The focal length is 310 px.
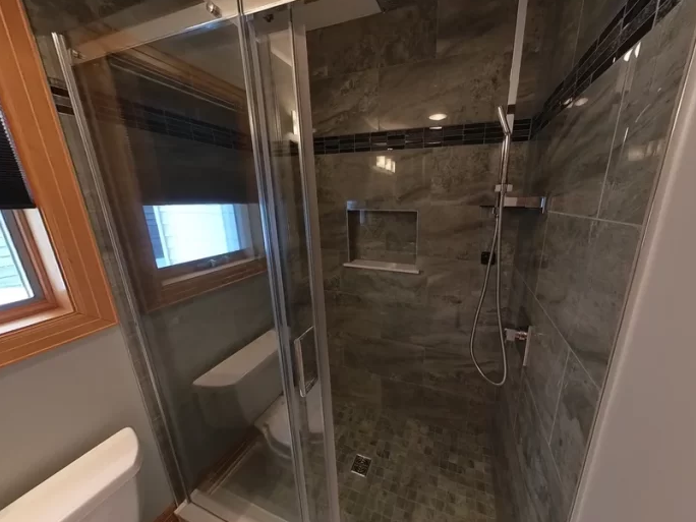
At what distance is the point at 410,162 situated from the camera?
158 centimetres

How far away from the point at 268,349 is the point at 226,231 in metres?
0.57

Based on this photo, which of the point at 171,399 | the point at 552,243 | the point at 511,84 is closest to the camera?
the point at 552,243

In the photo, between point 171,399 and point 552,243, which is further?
point 171,399

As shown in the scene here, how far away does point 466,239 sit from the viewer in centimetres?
153

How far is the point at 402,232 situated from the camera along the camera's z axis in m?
1.79

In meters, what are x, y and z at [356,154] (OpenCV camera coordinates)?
(0.08, -0.60, 1.71)

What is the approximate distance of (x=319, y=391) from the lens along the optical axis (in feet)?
3.54

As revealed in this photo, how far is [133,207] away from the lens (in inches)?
52.7

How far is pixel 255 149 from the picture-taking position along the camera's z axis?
3.00 feet

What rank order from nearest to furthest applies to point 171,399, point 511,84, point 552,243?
point 552,243
point 511,84
point 171,399

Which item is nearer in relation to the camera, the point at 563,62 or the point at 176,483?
the point at 563,62

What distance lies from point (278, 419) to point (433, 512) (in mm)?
883

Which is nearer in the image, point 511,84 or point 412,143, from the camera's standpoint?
point 511,84

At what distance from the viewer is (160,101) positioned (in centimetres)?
134

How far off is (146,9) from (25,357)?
1158mm

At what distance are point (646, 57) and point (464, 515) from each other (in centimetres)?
181

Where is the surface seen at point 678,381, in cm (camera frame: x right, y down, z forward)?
(49, 18, 38)

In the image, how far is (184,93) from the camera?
1320 millimetres

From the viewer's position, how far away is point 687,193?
38 centimetres

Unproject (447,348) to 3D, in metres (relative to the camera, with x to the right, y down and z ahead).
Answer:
(0.61, 0.50, 1.72)

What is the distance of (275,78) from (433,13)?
1.12 metres

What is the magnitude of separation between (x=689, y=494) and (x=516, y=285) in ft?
3.69
